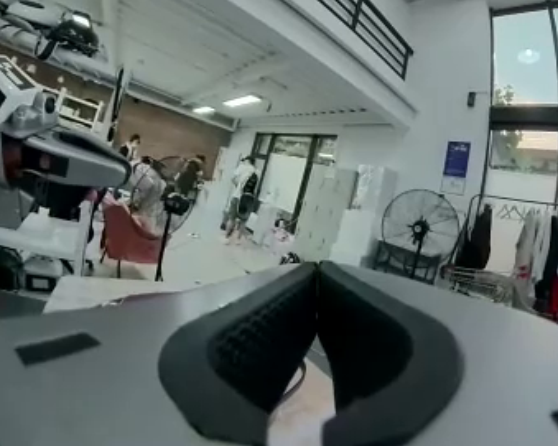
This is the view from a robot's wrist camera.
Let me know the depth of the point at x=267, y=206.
Roughly 5290 mm.

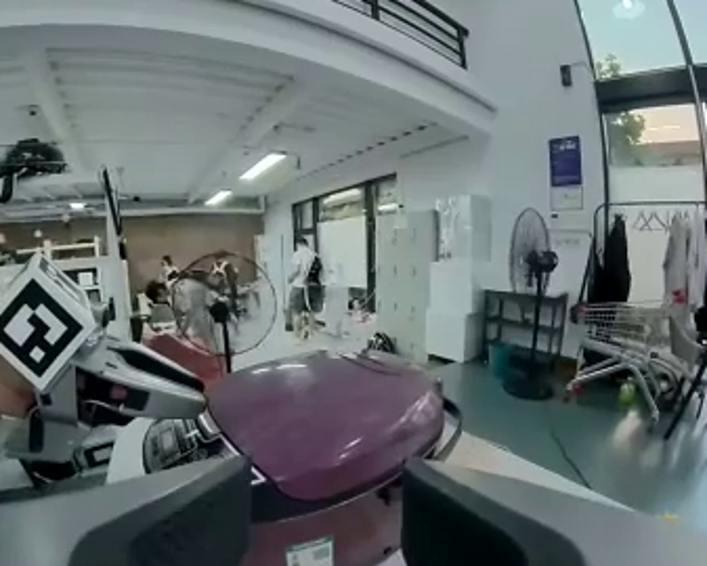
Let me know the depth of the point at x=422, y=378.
Roughly 378 mm.

